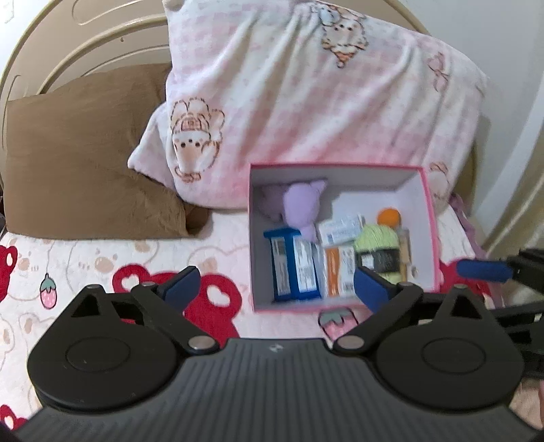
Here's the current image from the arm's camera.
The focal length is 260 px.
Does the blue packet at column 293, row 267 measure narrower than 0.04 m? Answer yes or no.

No.

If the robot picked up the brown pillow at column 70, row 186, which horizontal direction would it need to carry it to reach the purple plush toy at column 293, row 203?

Right.

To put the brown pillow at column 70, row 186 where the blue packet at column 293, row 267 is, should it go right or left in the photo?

Right.

